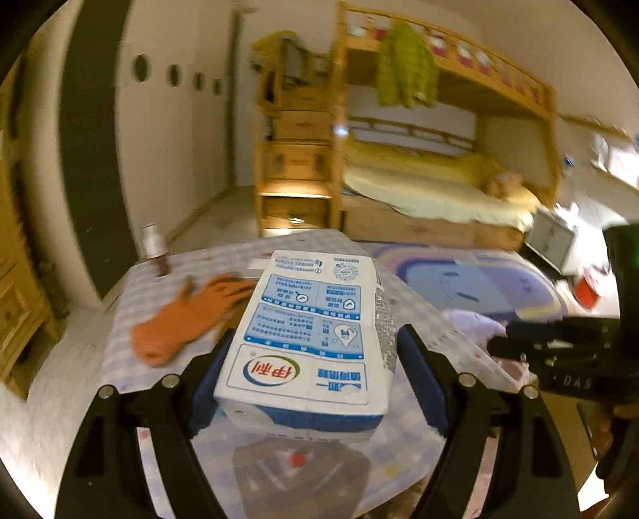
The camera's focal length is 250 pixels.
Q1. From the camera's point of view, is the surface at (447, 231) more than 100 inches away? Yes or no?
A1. No.

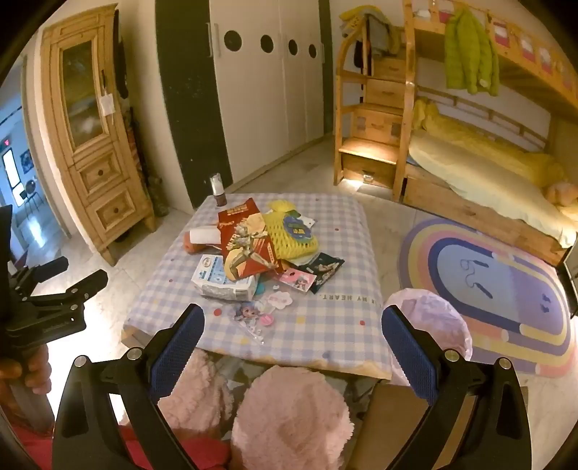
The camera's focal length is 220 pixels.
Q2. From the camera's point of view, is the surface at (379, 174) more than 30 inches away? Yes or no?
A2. Yes.

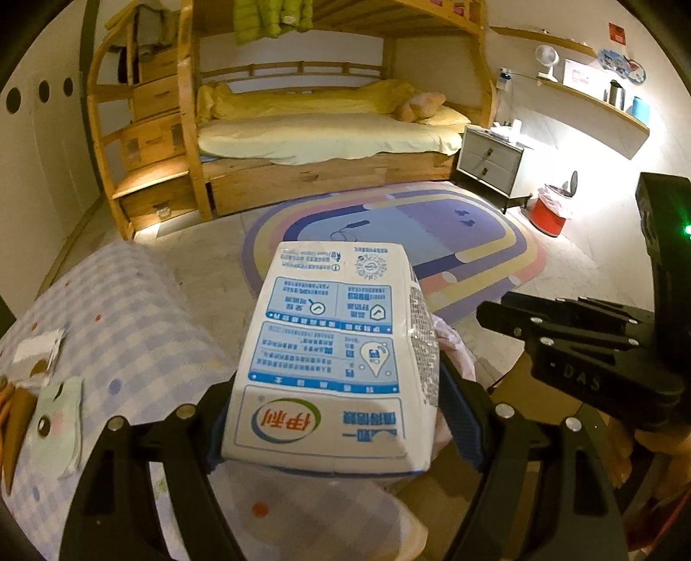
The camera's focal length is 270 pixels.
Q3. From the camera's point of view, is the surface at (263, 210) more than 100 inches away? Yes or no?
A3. No.

